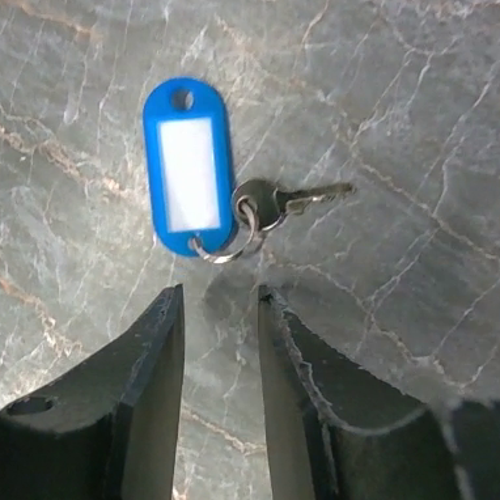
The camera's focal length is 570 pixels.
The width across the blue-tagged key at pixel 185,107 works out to 0.9 in.
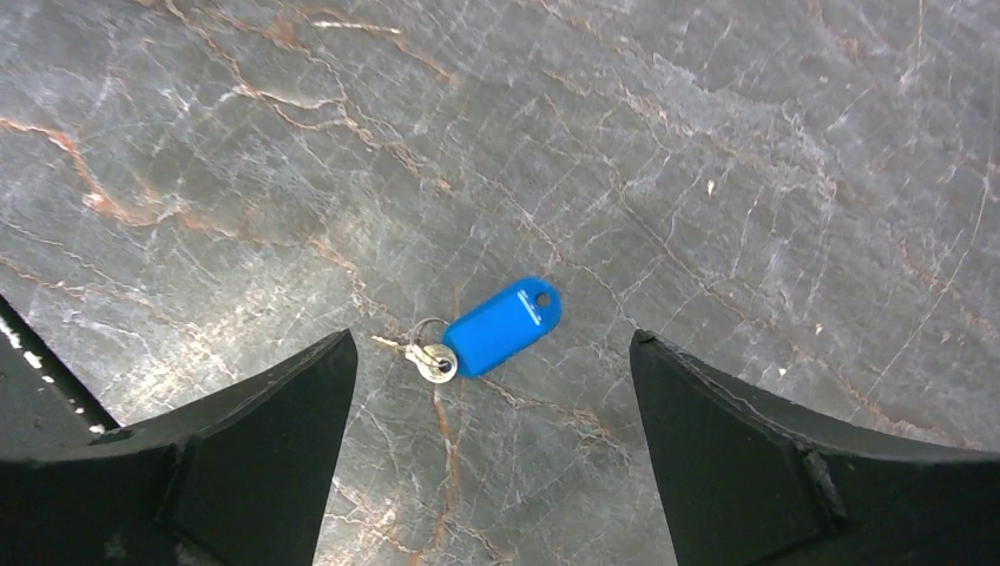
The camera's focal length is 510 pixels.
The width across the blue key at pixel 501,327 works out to 0.8 in.
